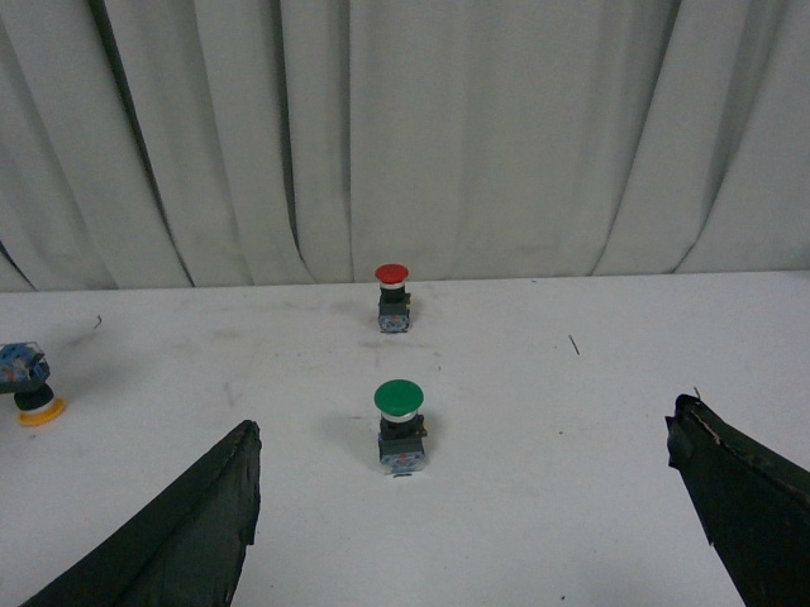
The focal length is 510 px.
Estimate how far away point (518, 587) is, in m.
0.338
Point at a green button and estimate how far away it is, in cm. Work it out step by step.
Location: (398, 397)
Endpoints: (375, 398), (423, 398)
Size in the image = 423 − 375 = 48 px
Real size ≈ 3.8 cm
Distance = focal length × real size ÷ size in the image = 510 × 3.8 ÷ 48 = 40.4 cm
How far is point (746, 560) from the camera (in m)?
0.082
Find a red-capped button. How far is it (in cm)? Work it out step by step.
Location: (392, 272)
Endpoints: (375, 274), (408, 274)
Size in the image = 408 − 375 = 33 px
Real size ≈ 3.7 cm
Distance = focal length × real size ÷ size in the image = 510 × 3.7 ÷ 33 = 57.2 cm
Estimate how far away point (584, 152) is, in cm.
59.7
